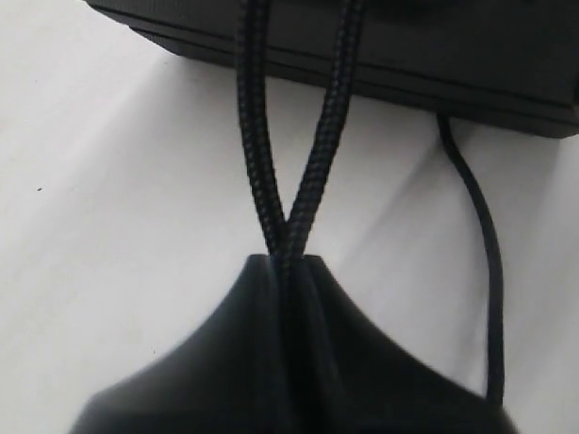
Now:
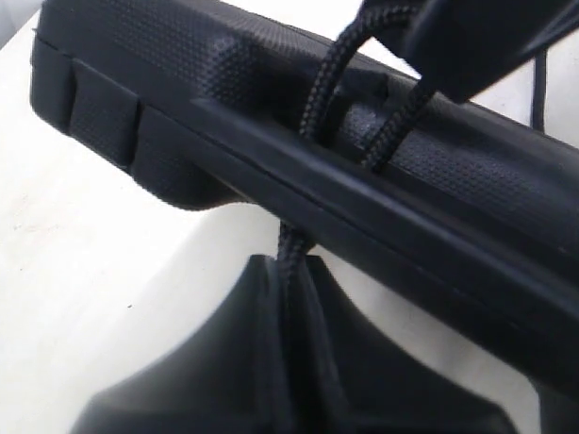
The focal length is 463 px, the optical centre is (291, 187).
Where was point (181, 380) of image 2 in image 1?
on the gripper
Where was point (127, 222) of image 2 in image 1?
[42, 112]
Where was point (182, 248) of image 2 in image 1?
[97, 134]
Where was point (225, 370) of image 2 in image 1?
on the gripper
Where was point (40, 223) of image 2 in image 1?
out of view
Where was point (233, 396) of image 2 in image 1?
on the gripper
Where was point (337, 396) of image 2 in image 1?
on the gripper
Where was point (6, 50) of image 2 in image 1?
out of view
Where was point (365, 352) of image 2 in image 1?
on the gripper
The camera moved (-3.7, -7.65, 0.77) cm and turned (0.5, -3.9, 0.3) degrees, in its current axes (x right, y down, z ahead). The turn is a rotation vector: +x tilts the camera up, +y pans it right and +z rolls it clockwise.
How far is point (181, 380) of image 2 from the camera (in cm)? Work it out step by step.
Match in image 1: it moves with the camera, so can't triangulate
Depth by eye: about 6.1 cm
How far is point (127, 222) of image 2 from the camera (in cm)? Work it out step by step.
Match in image 1: (42, 112)
Lens distortion: small
Without the rotation = (42, 112) rotated by (-0.5, 3.9, -0.3) degrees = (81, 120)
Shift in y = 120 - 222 = -102 px
Pixels from centre = 120 - 187 = -67 px
Depth = (focal length * move down - pixels from centre * move ahead) / shift = (463 * (-7.65) - (-67) * 0.77) / (-102) = (-3541.95 - (-51.59)) / (-102) = -3490.36 / (-102) = 34.2 cm
